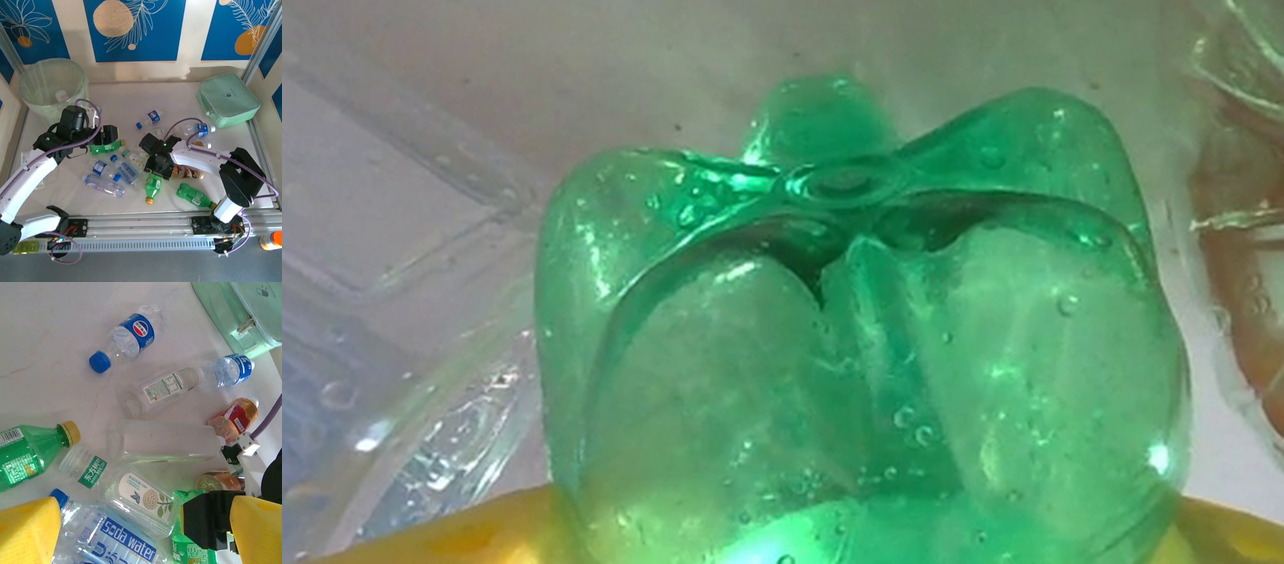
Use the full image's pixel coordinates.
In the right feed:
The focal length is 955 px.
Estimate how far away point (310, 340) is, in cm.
14.4
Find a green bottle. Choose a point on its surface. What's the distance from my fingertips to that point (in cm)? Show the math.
Where the fingertips would meet: pixel (866, 545), depth ≈ 9.4 cm
Green bottle: pixel (858, 376), depth ≈ 8.1 cm
Ahead = object depth - fingertip depth = 8.1 - 9.4 = -1.3 cm
Right of the fingertips ≈ -0.1 cm
Down from the fingertips ≈ -1.9 cm
Distance = √(ahead² + right² + down²) = √((-1.3)² + (-0.1)² + (-1.9)²) = 2.3 cm
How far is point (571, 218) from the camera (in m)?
0.10
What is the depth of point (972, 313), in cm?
8.4
